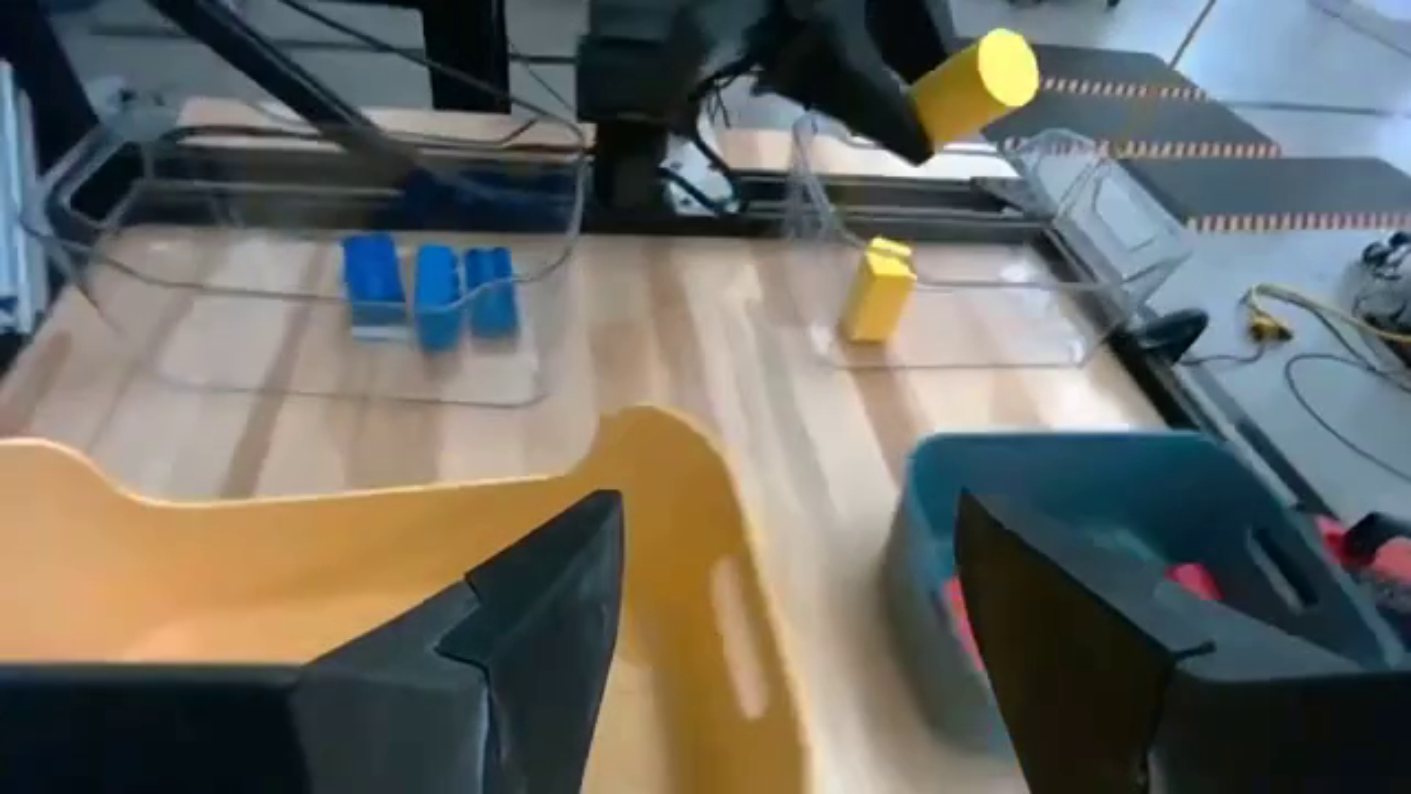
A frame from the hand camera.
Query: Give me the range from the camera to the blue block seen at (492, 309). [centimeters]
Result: 45.8
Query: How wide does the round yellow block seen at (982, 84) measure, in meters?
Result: 0.029
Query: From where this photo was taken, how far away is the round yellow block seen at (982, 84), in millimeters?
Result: 262
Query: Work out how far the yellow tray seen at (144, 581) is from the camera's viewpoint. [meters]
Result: 0.292
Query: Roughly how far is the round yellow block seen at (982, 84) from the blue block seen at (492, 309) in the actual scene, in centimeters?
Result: 31.5
